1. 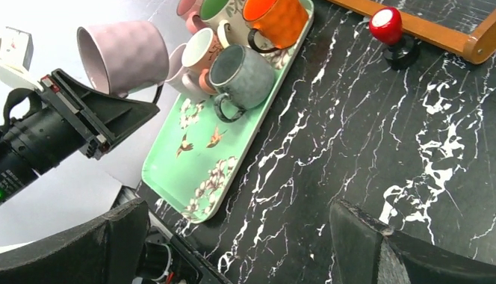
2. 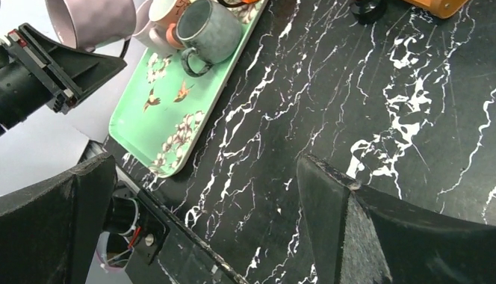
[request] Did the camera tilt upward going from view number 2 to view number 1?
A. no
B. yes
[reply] B.
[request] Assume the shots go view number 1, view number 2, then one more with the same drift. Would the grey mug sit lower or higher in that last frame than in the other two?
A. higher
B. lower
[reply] A.
